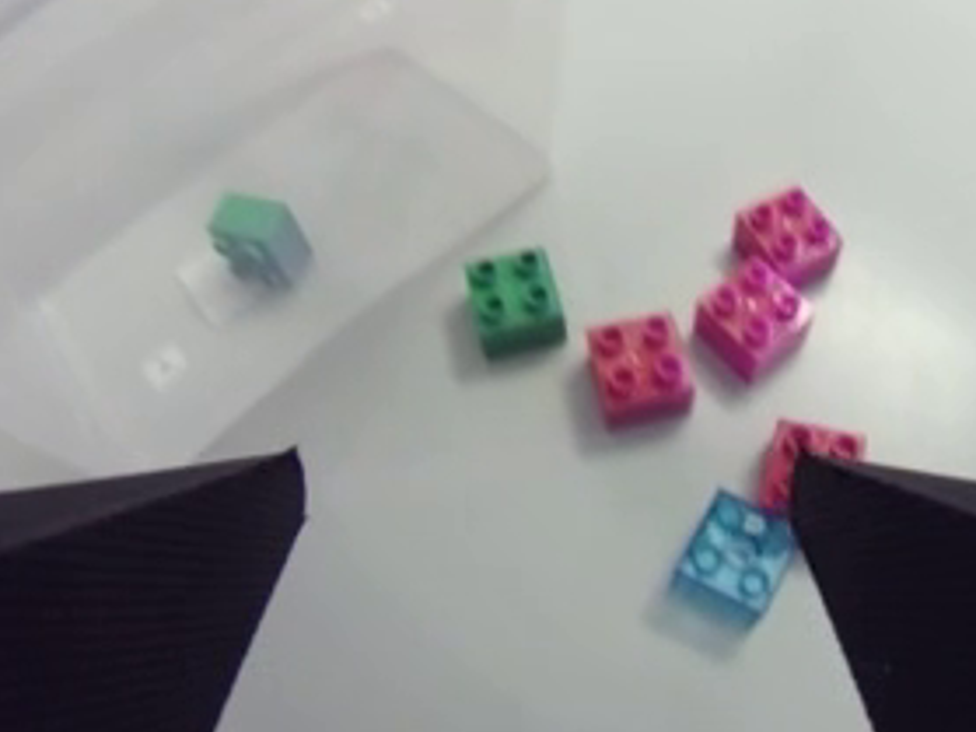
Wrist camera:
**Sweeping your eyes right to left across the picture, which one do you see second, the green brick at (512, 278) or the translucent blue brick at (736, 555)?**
The green brick.

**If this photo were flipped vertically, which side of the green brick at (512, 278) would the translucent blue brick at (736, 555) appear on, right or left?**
Right.

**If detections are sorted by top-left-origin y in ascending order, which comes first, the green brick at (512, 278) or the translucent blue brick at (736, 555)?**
The green brick.

